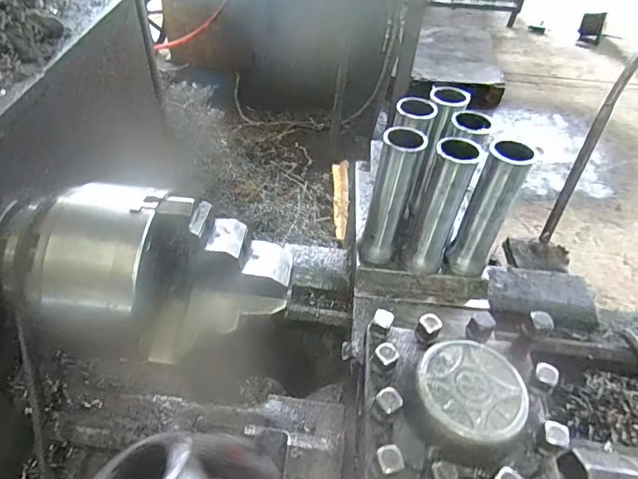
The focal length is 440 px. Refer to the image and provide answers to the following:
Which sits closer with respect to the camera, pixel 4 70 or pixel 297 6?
pixel 4 70

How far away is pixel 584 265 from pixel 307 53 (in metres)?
1.598

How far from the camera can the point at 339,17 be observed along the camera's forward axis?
2.162 m

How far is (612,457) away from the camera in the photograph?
18.00 inches

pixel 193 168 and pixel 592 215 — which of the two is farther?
pixel 592 215

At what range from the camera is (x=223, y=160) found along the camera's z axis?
60.04 inches

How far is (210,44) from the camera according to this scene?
7.365 ft

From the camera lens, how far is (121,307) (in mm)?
416

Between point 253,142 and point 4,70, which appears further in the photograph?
point 253,142

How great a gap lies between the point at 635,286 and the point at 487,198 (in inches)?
62.95

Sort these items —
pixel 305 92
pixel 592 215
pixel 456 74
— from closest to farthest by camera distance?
1. pixel 592 215
2. pixel 305 92
3. pixel 456 74

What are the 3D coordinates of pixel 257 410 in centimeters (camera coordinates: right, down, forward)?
(-8.0, 22.3, 57.2)

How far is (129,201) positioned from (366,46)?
6.206 feet

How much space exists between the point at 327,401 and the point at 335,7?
2036 mm

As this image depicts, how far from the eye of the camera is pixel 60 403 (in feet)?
1.798

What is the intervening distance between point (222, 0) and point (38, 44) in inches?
73.62

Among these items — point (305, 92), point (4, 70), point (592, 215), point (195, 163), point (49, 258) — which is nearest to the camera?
point (49, 258)

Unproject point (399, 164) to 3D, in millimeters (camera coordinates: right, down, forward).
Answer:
(94, -90, 543)

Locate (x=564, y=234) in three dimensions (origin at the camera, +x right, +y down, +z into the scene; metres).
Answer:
(1.038, -0.020, 2.001)

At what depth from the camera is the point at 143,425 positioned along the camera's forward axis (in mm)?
535

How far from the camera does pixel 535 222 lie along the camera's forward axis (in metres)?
2.025

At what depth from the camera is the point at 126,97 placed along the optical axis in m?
0.745

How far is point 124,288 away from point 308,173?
166.0 centimetres
